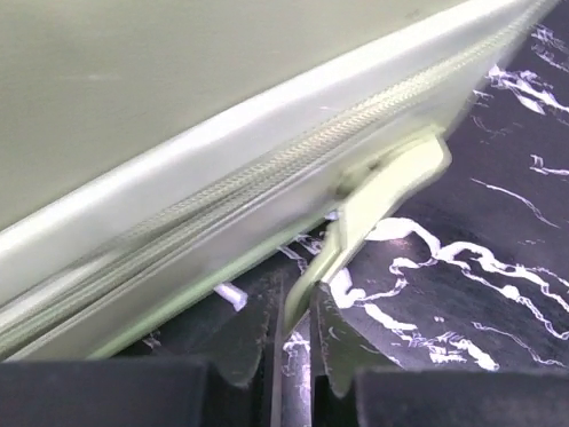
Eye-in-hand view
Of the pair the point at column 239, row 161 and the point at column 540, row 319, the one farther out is the point at column 540, row 319.
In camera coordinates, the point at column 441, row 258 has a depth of 24 cm.
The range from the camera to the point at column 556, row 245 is 24 cm.
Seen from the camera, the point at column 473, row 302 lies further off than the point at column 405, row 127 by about 9 cm.
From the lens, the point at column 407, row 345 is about 22 cm away.
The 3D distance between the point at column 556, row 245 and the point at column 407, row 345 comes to 10 cm.
